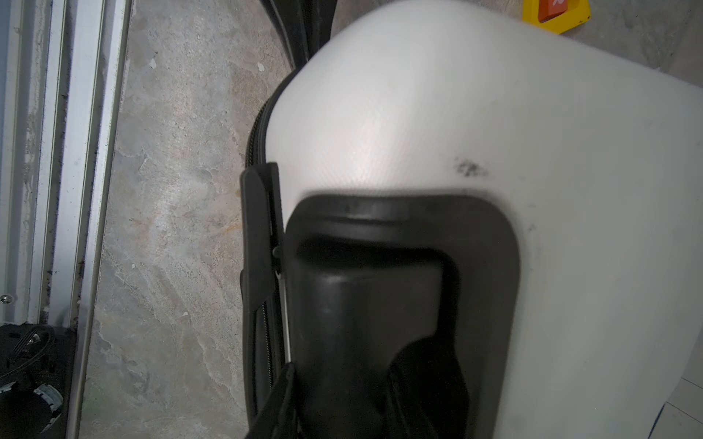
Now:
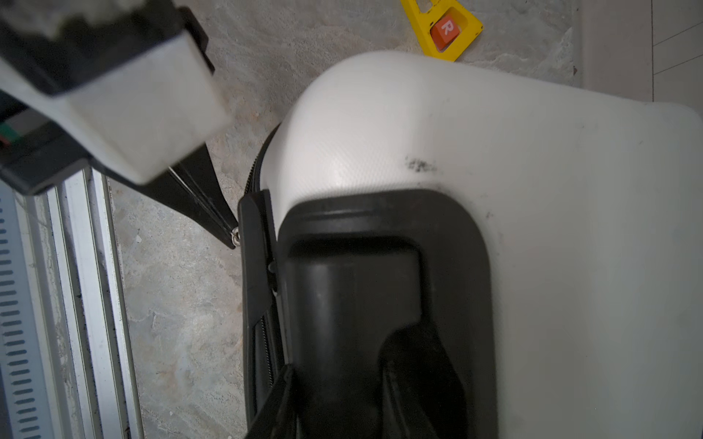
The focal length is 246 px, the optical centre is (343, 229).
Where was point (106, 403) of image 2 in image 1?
[66, 227]
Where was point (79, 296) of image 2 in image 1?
[65, 97]
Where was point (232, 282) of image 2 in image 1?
[240, 161]
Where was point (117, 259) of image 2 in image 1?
[121, 75]
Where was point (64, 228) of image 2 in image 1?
[68, 5]
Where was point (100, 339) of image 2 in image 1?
[77, 156]
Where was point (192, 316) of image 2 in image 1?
[186, 178]
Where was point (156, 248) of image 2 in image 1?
[170, 85]
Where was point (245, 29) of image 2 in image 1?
out of view
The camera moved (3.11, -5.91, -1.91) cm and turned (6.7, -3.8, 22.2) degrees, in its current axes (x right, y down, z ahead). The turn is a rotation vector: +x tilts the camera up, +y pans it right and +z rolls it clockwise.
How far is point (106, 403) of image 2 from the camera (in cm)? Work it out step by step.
Match in image 1: (66, 227)
Lens distortion: small, but non-square pixels can throw off triangulation
Estimated depth ≈ 30.5 cm
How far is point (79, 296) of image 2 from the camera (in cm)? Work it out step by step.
Match in image 1: (65, 97)
Lens distortion: small, but non-square pixels can throw off triangulation
Estimated depth ≈ 29.8 cm
